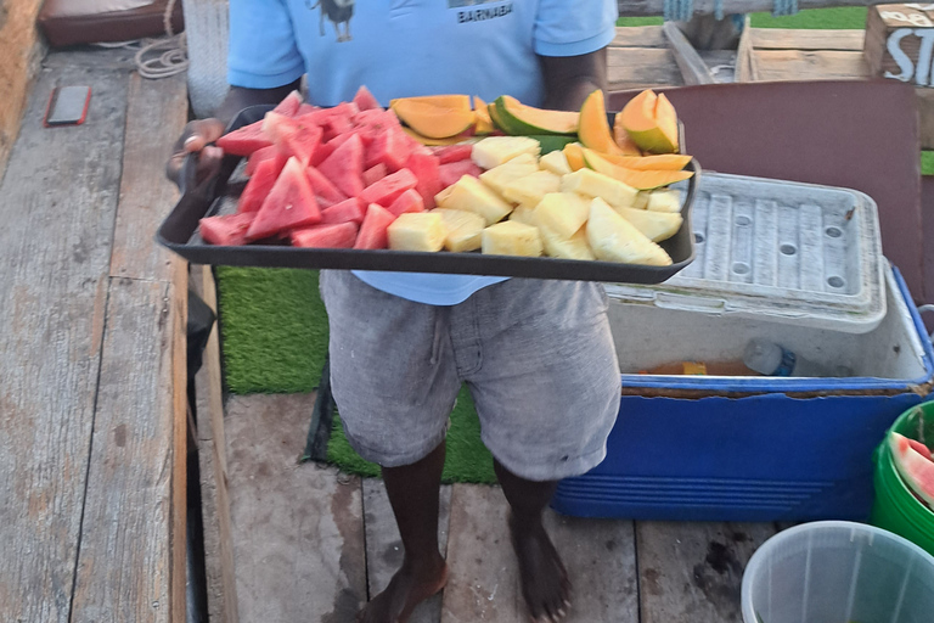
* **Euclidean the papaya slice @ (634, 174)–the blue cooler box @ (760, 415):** 1.5 feet
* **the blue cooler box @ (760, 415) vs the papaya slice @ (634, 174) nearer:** The papaya slice
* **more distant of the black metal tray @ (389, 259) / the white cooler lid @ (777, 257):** The white cooler lid
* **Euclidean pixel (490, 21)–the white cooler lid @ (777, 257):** 2.0 feet
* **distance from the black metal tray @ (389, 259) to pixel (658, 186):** 1.0 feet
